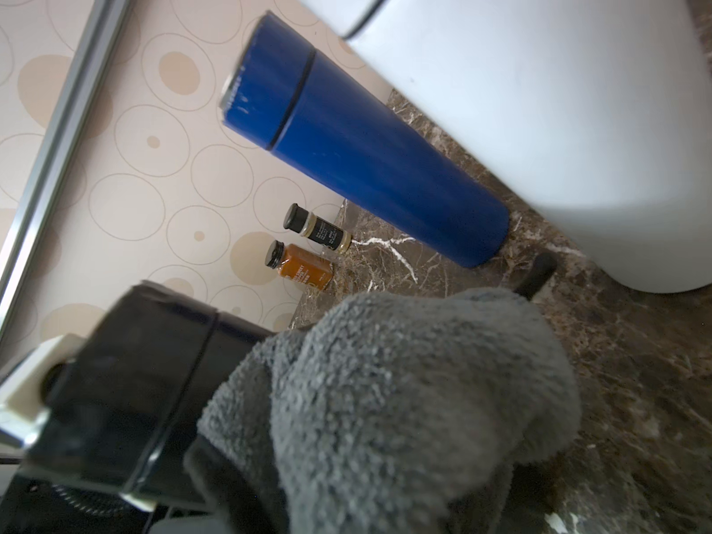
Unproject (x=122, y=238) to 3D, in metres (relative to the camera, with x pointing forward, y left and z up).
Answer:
(0.519, 0.400, 0.046)

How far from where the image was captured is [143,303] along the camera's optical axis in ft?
0.34

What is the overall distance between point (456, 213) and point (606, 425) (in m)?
0.15

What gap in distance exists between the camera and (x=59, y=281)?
0.50 metres

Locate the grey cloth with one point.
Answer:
(400, 393)

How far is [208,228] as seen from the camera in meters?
0.57

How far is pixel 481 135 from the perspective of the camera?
91mm

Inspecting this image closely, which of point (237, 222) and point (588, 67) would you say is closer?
point (588, 67)

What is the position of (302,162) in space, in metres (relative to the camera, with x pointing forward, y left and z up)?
(0.186, 0.033, 0.061)

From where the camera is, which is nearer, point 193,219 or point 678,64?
point 678,64

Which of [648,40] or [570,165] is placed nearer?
[648,40]

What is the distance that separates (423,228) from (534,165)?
0.13m

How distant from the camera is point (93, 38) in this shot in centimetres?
42.5

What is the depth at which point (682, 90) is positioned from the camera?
0.08 metres

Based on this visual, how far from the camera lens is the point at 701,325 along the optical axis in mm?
139

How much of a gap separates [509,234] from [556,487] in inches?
6.41

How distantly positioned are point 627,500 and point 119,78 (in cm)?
70.2

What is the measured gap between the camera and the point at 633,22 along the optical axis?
0.07 metres
